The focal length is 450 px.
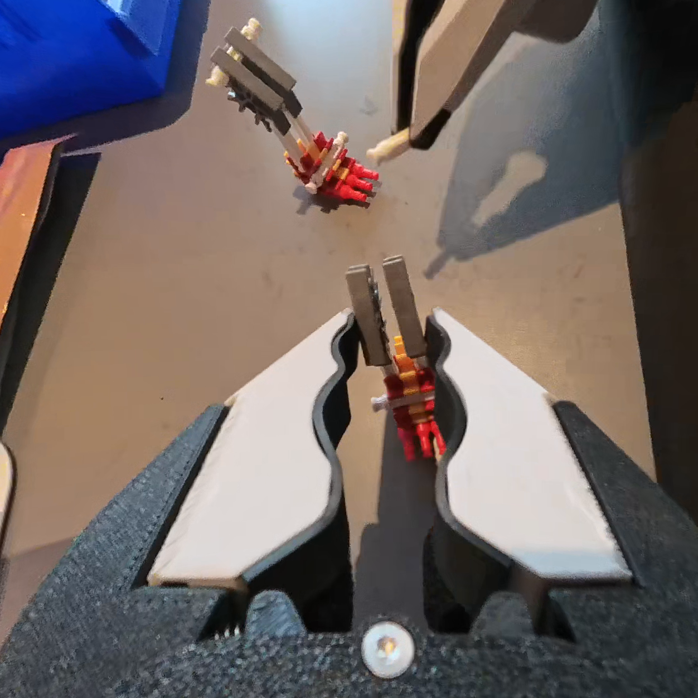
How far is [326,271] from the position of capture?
22.2 centimetres

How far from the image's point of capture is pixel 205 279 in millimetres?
248

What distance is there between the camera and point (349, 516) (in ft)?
0.587

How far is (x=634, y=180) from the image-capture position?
0.166 metres

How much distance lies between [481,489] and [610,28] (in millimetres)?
230

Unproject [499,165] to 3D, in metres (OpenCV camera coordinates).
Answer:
(0.072, -0.085, 0.207)

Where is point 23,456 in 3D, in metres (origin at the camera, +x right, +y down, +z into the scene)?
(-0.165, 0.057, 0.251)

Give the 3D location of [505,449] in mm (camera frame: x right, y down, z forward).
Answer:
(30, 19, 80)

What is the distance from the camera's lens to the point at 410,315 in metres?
0.130

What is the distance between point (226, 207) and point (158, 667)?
0.790ft

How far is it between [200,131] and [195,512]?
0.892 ft

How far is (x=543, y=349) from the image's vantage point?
0.172m

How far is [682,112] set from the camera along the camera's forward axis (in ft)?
0.530

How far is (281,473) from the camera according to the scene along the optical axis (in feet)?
0.260

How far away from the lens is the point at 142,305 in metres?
0.257
